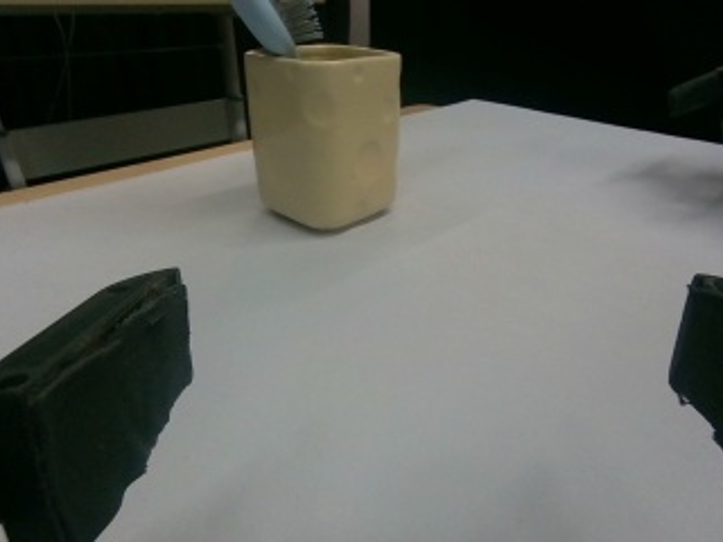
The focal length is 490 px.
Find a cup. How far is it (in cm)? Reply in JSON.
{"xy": [324, 134], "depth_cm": 30.4}
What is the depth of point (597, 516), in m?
0.162
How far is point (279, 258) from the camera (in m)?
0.312
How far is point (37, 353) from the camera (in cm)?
6.2
